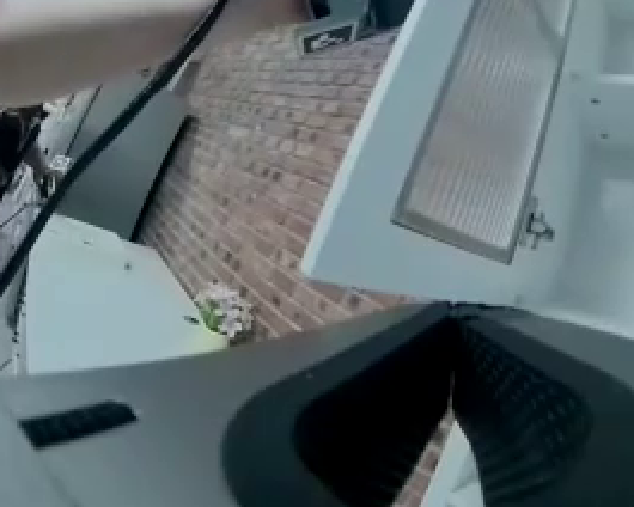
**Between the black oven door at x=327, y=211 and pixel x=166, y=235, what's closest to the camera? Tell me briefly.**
This image doesn't seem to have a black oven door in it.

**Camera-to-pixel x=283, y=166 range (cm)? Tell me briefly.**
The distance between the lens and pixel x=283, y=166 is 134.8 cm.

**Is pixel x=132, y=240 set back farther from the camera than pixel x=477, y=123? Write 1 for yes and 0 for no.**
1

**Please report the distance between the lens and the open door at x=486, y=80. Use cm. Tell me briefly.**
Along the camera's viewing axis, the open door at x=486, y=80 is 25.8 cm out.

